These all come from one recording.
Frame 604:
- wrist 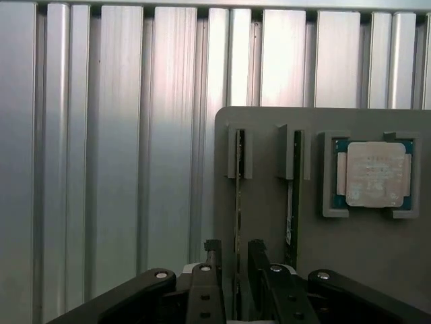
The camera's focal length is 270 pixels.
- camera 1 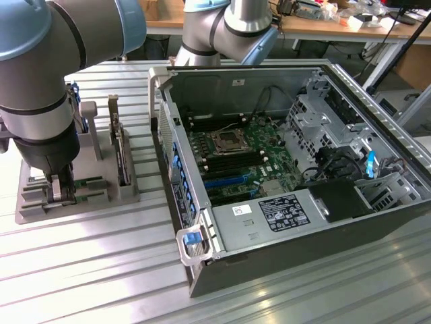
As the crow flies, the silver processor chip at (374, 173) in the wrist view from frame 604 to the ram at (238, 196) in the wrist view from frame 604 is 9.2 centimetres.
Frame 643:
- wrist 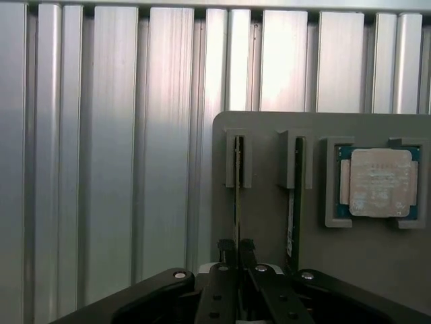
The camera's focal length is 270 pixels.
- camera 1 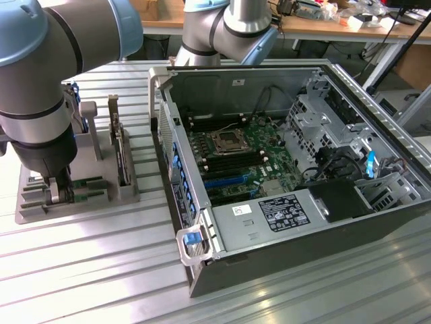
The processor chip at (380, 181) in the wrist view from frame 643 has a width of 3.9 centimetres.
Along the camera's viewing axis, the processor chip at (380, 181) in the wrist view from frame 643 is 16.6 centimetres out.
